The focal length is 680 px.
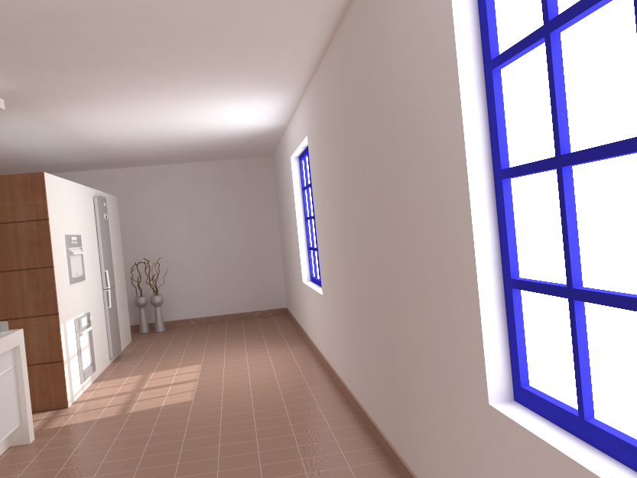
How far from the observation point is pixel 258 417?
16.1 feet

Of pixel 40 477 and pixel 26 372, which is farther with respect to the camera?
pixel 26 372

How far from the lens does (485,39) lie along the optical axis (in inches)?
82.0

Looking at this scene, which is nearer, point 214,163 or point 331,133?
point 331,133

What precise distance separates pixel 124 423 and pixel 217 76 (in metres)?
2.67

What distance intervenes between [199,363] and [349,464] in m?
3.78

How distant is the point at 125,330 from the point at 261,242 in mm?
2619

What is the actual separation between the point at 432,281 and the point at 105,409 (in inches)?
154

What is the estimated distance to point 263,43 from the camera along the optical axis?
426cm

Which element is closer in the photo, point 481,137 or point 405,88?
point 481,137

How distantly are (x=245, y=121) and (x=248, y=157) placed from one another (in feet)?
11.4

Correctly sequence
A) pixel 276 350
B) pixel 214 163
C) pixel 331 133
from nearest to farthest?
pixel 331 133, pixel 276 350, pixel 214 163

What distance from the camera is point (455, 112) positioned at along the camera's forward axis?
7.12 ft

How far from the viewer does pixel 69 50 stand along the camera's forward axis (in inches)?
160

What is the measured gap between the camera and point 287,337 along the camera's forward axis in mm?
8373

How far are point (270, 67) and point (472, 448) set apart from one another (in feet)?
11.0

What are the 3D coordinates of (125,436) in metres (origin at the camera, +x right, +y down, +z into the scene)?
(-1.34, 1.37, 4.77)

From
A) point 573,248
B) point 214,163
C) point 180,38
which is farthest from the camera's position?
point 214,163

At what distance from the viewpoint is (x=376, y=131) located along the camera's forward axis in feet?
10.9

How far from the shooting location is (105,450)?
4.47 m

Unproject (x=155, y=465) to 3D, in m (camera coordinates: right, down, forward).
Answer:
(-0.97, 1.35, 4.07)

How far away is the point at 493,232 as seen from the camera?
6.97 ft

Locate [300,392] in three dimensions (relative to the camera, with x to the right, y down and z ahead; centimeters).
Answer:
(-15, 124, 549)
